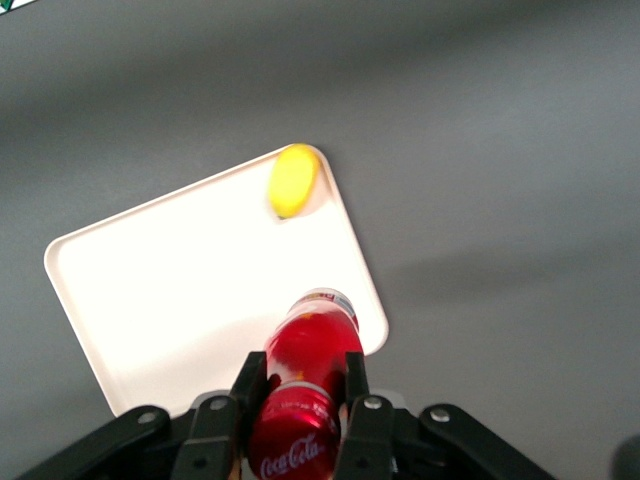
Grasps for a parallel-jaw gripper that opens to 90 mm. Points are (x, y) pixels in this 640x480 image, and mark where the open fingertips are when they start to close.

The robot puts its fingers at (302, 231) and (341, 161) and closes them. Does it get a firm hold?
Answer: No

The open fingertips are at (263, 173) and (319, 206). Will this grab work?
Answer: Yes

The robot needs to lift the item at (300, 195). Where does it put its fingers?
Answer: [[267, 170], [322, 193]]

